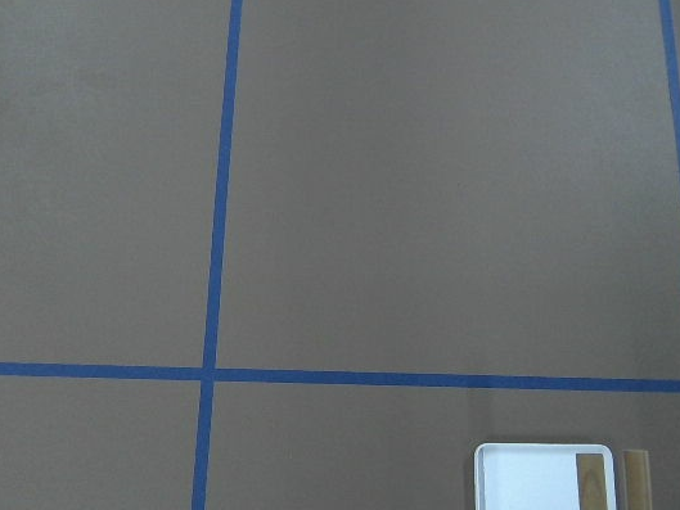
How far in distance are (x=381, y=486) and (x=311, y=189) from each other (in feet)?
0.81

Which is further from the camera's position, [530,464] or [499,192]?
[499,192]

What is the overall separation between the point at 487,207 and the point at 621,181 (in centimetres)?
12.1

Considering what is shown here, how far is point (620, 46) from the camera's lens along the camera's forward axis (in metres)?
0.55

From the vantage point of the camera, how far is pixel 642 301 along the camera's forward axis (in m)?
0.49

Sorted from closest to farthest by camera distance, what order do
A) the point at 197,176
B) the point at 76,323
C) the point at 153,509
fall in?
1. the point at 153,509
2. the point at 76,323
3. the point at 197,176

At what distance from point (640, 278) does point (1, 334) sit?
0.52m

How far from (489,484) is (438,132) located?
29.5 centimetres

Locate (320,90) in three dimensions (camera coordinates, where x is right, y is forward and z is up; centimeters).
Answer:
(-1.7, 53.6, 14.6)

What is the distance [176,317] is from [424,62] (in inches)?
12.31

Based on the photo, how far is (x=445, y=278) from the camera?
1.624 ft

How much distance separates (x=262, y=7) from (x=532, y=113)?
26.3cm

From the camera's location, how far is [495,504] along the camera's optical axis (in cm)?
44.8

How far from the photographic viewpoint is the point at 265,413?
0.46 metres

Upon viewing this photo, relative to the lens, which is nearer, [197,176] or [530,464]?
[530,464]

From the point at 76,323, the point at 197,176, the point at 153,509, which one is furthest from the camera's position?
the point at 197,176

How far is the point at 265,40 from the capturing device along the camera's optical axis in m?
0.55

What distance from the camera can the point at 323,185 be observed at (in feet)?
1.69

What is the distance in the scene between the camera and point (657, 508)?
0.45 meters

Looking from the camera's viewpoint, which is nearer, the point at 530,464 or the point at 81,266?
the point at 530,464

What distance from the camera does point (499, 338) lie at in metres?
0.48

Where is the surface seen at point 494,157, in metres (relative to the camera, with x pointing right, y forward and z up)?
(0.134, 0.523, 0.085)

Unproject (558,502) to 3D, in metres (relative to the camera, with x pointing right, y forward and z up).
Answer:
(0.167, 0.449, -0.190)
